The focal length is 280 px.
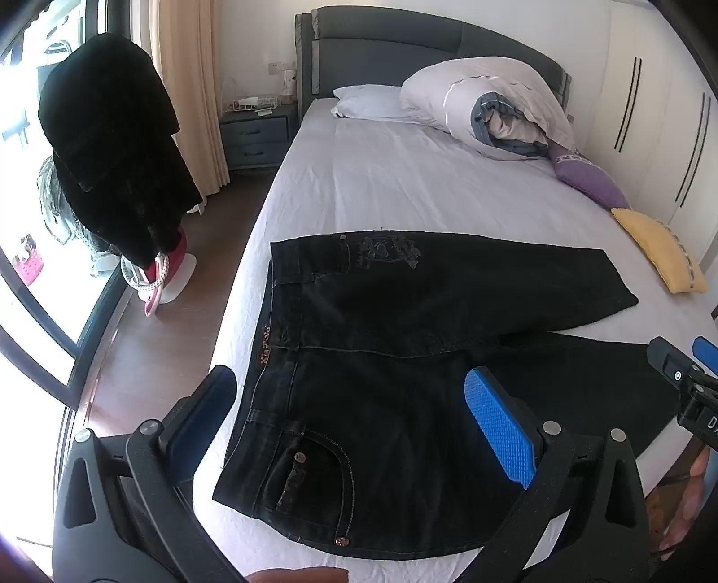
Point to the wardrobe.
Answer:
(650, 103)

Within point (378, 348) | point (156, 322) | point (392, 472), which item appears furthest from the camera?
point (156, 322)

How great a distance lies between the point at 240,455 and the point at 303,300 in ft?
0.684

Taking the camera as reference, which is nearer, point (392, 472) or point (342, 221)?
point (392, 472)

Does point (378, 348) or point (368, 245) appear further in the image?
point (368, 245)

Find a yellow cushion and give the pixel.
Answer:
[655, 250]

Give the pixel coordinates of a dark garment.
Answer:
(112, 143)

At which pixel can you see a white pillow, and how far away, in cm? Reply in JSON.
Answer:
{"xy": [368, 101], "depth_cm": 115.3}

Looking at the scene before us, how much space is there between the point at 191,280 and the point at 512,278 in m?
1.418

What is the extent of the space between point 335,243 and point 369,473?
33.6cm

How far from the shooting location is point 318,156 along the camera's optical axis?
73.6cm

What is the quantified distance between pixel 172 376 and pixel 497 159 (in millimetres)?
1586

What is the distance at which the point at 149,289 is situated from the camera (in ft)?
3.546

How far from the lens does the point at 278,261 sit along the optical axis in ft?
1.313

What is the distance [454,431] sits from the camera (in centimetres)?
25.1

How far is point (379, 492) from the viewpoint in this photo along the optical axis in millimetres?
205

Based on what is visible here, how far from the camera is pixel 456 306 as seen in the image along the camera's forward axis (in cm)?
36.2

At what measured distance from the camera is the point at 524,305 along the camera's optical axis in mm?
366

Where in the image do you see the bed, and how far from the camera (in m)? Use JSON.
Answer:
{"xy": [404, 189], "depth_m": 0.613}

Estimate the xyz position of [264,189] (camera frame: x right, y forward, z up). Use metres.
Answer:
(-0.626, 1.778, 0.715)

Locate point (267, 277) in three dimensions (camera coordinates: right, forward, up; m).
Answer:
(-0.129, 0.398, 0.021)

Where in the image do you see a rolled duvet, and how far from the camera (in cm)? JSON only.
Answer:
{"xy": [488, 103], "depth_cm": 70.9}

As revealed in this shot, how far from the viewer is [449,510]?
0.193 m
